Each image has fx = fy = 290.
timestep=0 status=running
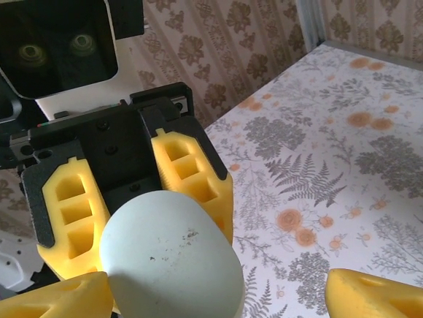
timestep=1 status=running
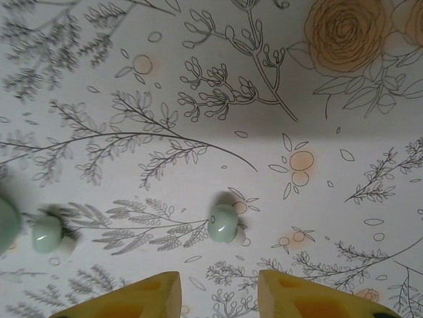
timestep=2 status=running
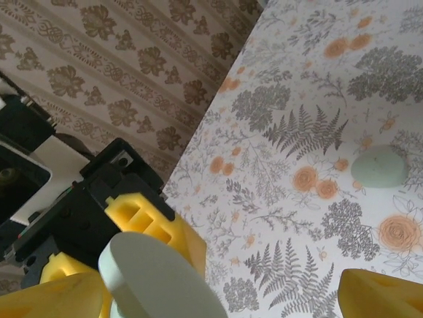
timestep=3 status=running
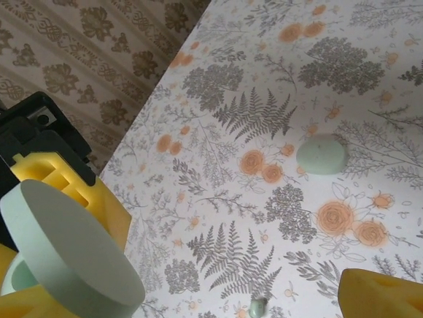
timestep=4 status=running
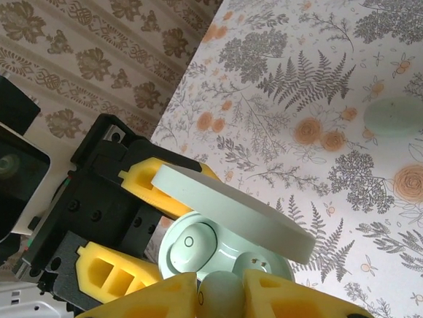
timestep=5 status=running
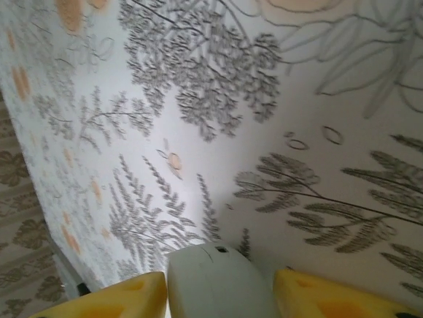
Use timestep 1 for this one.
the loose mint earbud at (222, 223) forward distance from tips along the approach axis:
5.5 cm
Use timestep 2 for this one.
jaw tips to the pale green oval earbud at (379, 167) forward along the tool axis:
23.5 cm
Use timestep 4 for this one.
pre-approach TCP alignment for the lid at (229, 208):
Right 0.2 cm / up 3.1 cm
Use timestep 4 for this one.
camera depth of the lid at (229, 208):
7.6 cm
